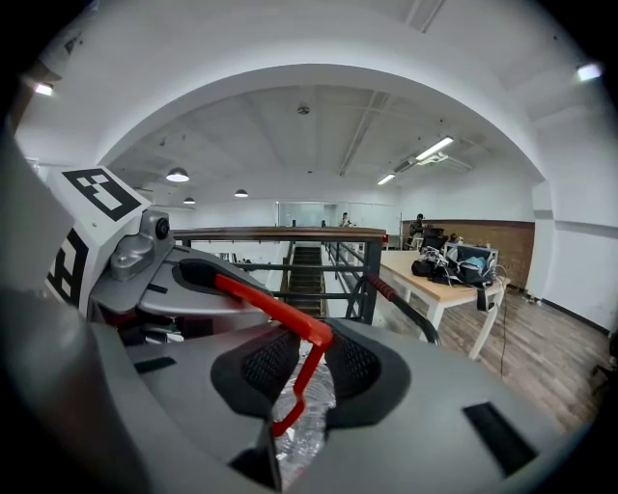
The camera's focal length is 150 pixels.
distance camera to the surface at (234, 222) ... 22.3 ft.
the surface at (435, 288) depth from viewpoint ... 1.9 ft.
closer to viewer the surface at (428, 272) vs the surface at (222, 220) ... The surface at (428, 272).
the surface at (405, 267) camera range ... 3.1 ft.
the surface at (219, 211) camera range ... 22.0 ft.
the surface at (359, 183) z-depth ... 20.1 ft.
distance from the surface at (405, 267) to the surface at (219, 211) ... 26.5 ft.
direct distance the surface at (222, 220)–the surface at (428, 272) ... 26.7 ft.
